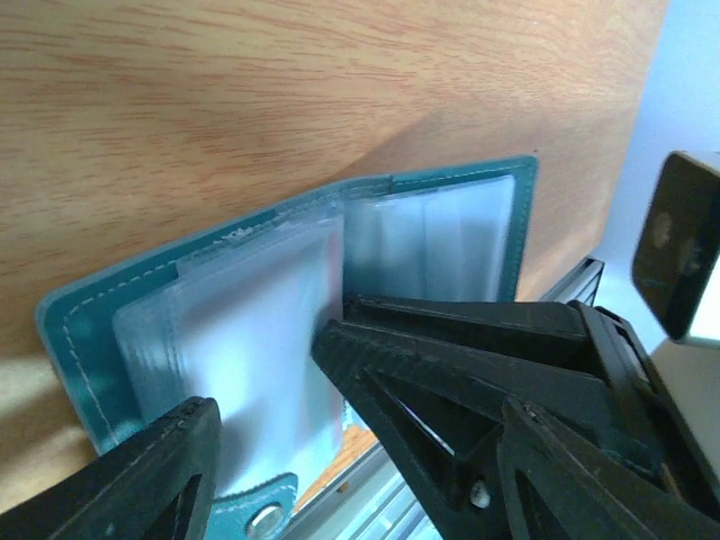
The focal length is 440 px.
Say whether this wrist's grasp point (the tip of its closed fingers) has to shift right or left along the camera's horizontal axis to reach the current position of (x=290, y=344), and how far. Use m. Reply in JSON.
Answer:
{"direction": "left", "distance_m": 0.019}

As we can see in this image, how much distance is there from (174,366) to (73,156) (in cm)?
4.6

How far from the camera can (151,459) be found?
2.68 inches

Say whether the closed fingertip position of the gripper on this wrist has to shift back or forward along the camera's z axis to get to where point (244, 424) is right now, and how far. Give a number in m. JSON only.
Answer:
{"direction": "forward", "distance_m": 0.022}

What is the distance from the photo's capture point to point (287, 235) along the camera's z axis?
0.113 m

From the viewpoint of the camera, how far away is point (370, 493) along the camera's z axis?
0.230 meters

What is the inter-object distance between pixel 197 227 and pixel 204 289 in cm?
1.6

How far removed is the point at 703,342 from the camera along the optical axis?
108 mm

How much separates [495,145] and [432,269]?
9.5 centimetres

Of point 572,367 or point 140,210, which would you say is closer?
point 140,210

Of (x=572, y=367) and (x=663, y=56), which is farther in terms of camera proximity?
(x=663, y=56)

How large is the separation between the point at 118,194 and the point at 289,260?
42 millimetres

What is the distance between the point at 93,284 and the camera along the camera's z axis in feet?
0.283

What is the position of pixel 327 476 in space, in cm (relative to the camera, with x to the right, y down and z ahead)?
(-1.2, 8.8, 18.3)

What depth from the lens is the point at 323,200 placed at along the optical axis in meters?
0.130

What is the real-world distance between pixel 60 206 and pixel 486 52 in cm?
16.9

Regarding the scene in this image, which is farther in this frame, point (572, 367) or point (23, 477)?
point (572, 367)

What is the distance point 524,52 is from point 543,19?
0.024m

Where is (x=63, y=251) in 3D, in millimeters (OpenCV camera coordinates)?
(-55, -3, 82)

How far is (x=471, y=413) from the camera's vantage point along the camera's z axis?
12.4 centimetres

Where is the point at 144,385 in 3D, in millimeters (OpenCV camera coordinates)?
(-45, 25, 94)

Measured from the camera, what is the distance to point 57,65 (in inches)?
2.87

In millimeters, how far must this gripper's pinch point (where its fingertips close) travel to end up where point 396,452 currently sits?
41

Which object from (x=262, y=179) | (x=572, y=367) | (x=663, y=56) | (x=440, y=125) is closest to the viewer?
(x=262, y=179)

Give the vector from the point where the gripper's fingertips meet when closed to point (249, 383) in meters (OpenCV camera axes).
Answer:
(-0.028, -0.004, 0.018)

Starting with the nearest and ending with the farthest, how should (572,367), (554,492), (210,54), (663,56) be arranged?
(554,492) < (210,54) < (572,367) < (663,56)

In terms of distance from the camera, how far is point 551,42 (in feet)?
0.765
